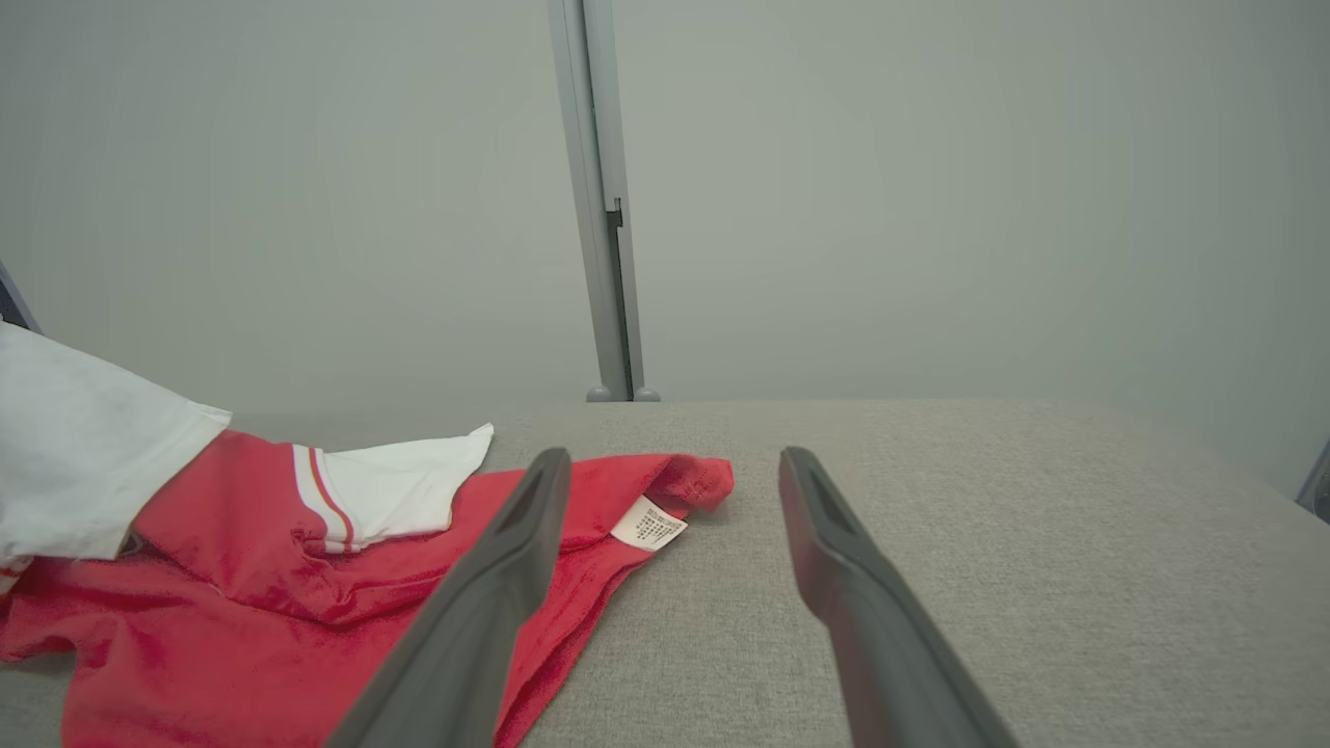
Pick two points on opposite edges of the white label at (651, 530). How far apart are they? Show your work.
Physical span ~ 2.6 cm
Opposite edges: (625, 514), (668, 541)
Span in pixels = sqrt((668 - 625)**2 + (541 - 514)**2) = 51 px
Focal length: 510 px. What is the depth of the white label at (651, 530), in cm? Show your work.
Distance from the camera = focal length * physical span / span in pixels = 510 * 2.6 / 51 = 26.0 cm
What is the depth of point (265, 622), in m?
0.220
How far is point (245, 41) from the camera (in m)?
0.605
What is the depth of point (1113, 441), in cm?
34.6
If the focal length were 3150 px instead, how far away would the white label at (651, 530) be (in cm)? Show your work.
Distance from the camera = focal length * physical span / span in pixels = 3150 * 2.6 / 51 = 160.6 cm
